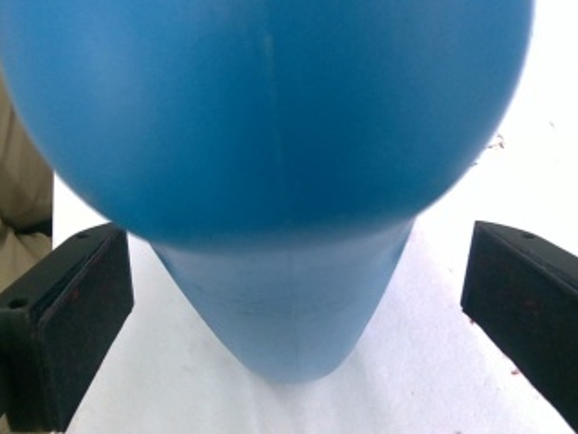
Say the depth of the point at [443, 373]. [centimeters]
The distance from the camera to the point at [443, 373] is 17.1 cm.
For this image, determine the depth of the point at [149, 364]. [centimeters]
Seen from the camera, the point at [149, 364] lies at a depth of 17.4 cm.
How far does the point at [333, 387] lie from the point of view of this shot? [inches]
The point at [333, 387] has a depth from the camera of 6.6 in.
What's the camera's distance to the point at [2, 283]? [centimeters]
The distance from the camera to the point at [2, 283] is 29.4 cm.
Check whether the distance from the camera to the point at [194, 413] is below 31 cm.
Yes.
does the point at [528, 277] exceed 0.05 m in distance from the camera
Yes.
